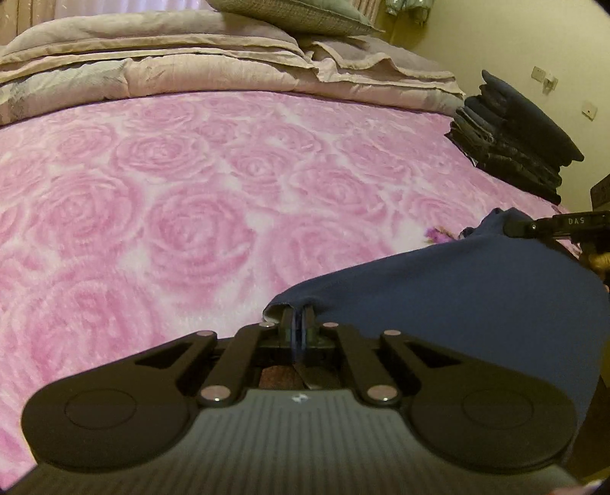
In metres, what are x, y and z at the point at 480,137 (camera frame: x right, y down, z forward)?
(0.440, -0.266, 0.548)

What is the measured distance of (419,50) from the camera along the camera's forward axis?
173.7 cm

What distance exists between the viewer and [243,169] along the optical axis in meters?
0.29

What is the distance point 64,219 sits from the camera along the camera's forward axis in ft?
0.57

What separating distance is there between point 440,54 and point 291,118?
2.04m

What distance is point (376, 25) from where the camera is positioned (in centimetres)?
164.7

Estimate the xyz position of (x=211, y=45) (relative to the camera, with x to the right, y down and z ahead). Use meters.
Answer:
(-0.179, -0.393, 0.423)

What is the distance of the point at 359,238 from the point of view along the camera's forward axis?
0.798 ft

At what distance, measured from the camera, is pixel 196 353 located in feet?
0.25

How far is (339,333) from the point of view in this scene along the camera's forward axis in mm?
95

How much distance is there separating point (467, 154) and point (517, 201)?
189 mm

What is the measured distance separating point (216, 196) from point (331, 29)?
60.8 centimetres

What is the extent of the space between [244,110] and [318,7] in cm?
35.6

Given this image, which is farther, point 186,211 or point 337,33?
point 337,33

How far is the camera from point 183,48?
40.1 cm

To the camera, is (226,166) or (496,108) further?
(496,108)

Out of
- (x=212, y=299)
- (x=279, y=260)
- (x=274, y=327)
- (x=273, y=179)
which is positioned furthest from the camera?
(x=273, y=179)

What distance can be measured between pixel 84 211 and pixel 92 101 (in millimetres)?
345

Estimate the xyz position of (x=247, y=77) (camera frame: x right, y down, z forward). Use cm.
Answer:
(-10.9, -33.5, 48.0)

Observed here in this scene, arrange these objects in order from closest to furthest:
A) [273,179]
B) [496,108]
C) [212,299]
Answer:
1. [212,299]
2. [273,179]
3. [496,108]

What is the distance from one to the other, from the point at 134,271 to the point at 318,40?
2.196ft

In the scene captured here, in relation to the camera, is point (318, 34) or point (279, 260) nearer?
point (279, 260)

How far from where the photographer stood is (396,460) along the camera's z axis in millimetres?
37
